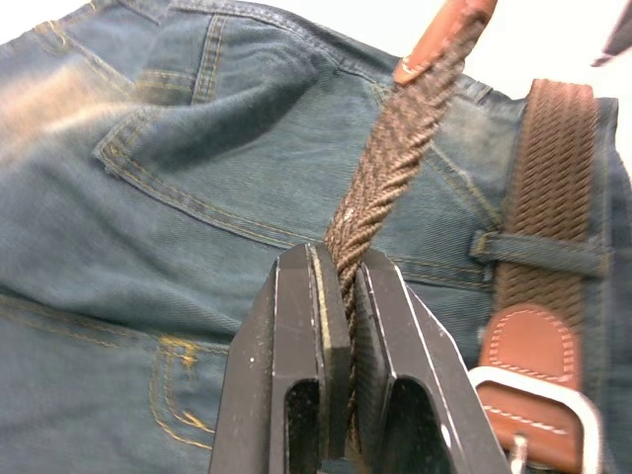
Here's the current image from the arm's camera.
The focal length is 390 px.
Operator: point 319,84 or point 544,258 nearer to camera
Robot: Point 544,258.
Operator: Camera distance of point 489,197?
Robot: Roughly 0.190 metres.
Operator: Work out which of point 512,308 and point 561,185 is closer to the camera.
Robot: Point 512,308.
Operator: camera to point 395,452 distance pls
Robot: Roughly 0.061 metres.
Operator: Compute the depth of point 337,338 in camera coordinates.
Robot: Roughly 0.063 metres.
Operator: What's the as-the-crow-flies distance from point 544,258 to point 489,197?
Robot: Roughly 0.039 metres.
